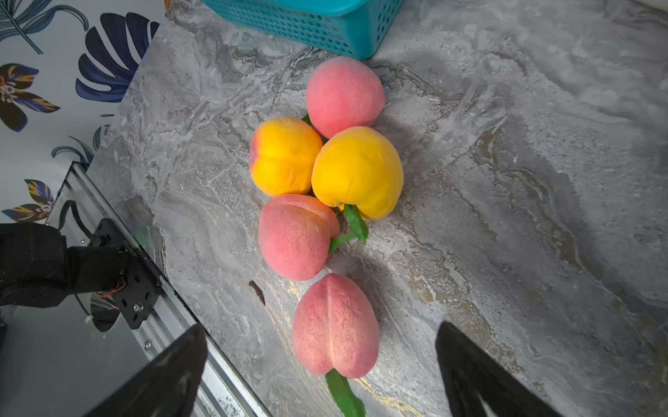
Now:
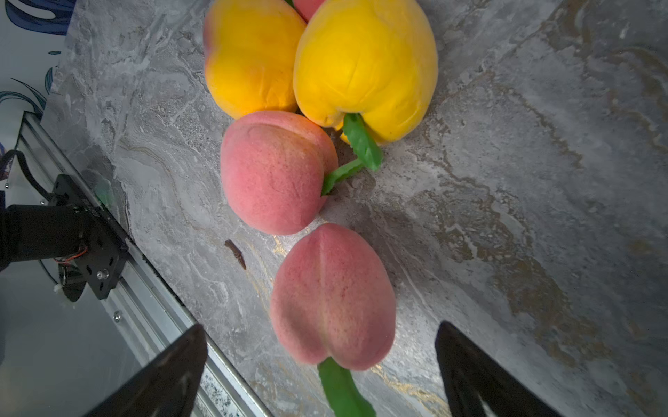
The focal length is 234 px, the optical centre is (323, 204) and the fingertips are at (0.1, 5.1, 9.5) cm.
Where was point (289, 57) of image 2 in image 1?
[309, 161]
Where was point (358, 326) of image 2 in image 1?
[352, 345]
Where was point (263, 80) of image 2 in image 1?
[291, 175]
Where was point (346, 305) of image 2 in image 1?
[345, 331]
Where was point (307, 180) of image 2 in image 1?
[319, 246]
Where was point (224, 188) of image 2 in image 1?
[256, 243]
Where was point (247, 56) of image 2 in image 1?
[282, 162]
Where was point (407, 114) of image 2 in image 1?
[384, 207]
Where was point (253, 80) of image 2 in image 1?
[284, 176]
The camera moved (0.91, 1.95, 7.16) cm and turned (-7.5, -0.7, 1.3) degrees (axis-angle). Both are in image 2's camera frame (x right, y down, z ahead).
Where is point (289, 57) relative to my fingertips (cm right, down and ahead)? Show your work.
Match in image 1: (309, 161)
Lens distortion: small, but non-square pixels can throw off triangulation
Depth ≈ 15.0 cm
Right of the camera ≈ -2.2 cm
Down from the camera ≈ -8.8 cm
From the fingertips = (right, down, depth) − fingertips = (-2.2, -8.8, 15.0) − (0.1, 5.1, 9.5) = (-2.3, -13.9, 5.5) cm
Would closing now pinch that exact spot? no
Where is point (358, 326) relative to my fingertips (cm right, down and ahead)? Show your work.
Match in image 1: (352, 345)
Lens distortion: small, but non-square pixels can throw off triangulation
Depth ≈ 9.9 cm
Right of the camera ≈ 1.5 cm
Down from the camera ≈ 4.9 cm
From the fingertips = (right, down, depth) − fingertips = (1.5, 4.9, 9.9) − (0.1, 5.1, 9.5) = (1.4, -0.2, 0.4) cm
Would closing now pinch that exact spot? yes
